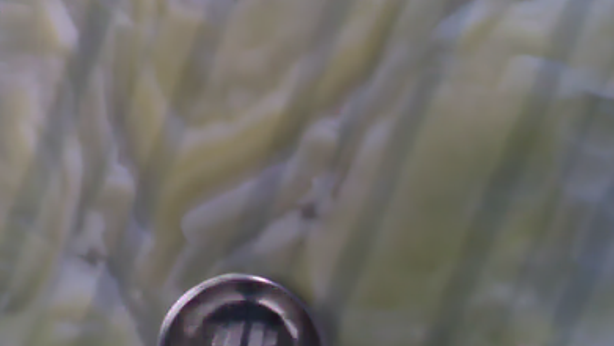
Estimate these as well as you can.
Depth estimate for the point at x=241, y=326, please.

around 25.2 centimetres

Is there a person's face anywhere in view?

No, there's no face in view.

Report the depth value at the surface at x=344, y=57.

around 25.8 centimetres

Where along the depth axis is the surface at x=478, y=7, counting from the camera?

around 26.0 centimetres

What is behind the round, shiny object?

A blurry, streaky surface in yellow-green and pale tones is behind it.

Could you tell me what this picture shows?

It's a blurry close-up of a yellow-green and whitish patterned surface with diagonal streaks, and a round, shiny, metallic-looking object at the bottom edge.

